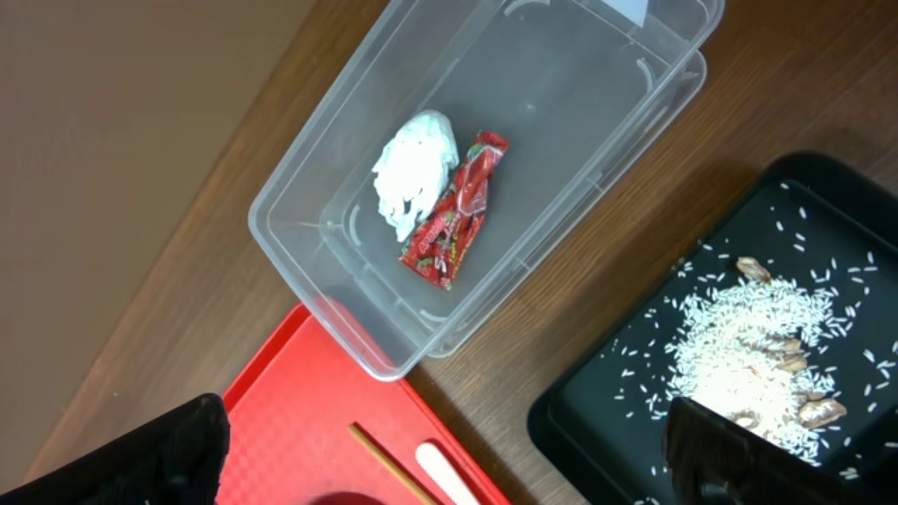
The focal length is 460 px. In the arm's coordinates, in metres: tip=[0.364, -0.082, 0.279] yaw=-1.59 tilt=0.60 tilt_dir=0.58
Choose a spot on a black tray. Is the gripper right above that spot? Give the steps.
Black tray: at (590, 408)
Where the gripper would land: (576, 314)
Error right in the image ≈ 0.009 m
Error up in the image ≈ -0.074 m
Image right, in the arm's axes = (cos(yaw), sin(yaw)) = (cos(-1.59), sin(-1.59)) = (-0.019, -1.000)
Image up, in the arm's axes = (-sin(yaw), cos(yaw)) = (1.000, -0.019)
Move = error right × image right + error up × image up = 0.009 × (-0.019, -1.000) + (-0.074) × (1.000, -0.019) = (-0.074, -0.008) m
Target = tip + move = (0.364, -0.082) + (-0.074, -0.008) = (0.290, -0.090) m
Length of the move = √((-0.074)² + (-0.008)²) = 0.074 m
Lined up (within 0.02 m)? 0.074 ≥ 0.02, so no
